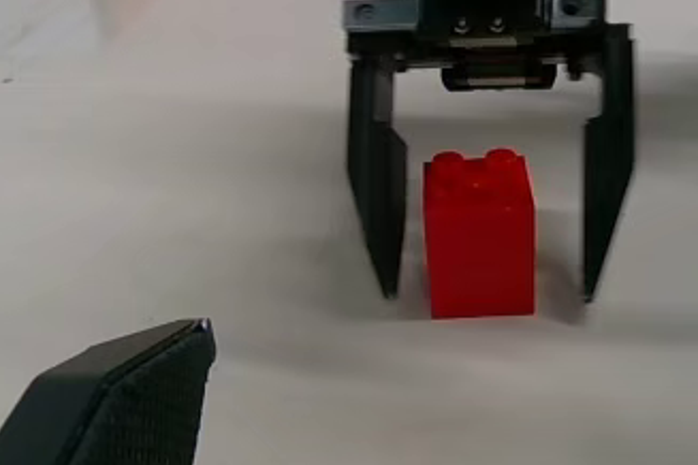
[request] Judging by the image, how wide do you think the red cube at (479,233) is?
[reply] Around 0.031 m, I'd say.
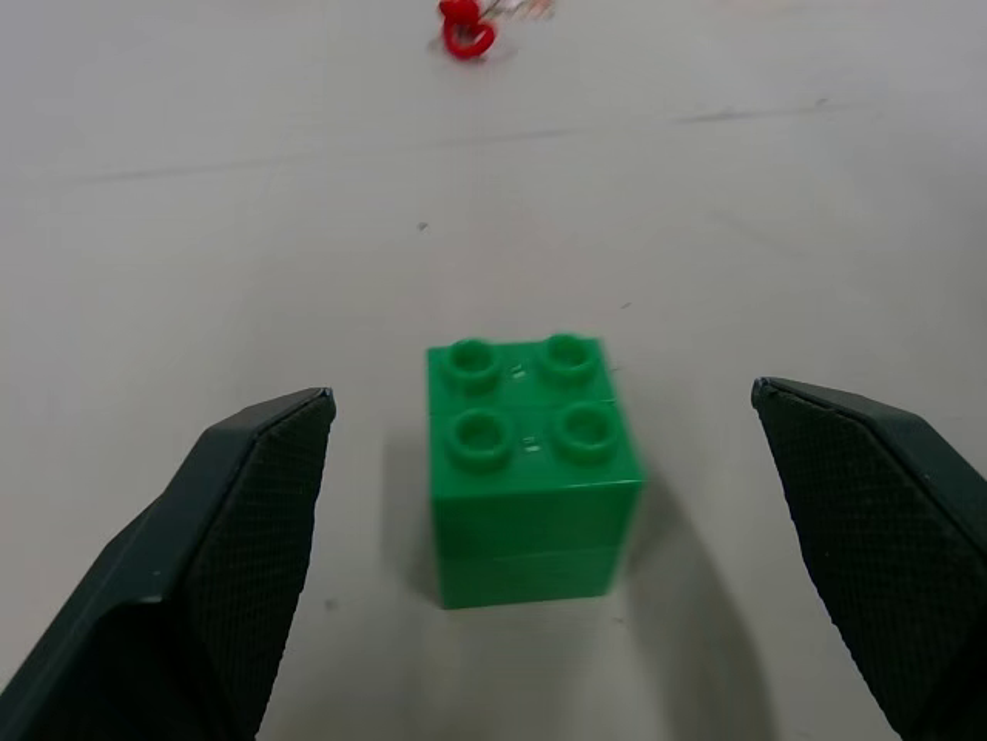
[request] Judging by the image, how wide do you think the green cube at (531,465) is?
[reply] Around 0.033 m, I'd say.
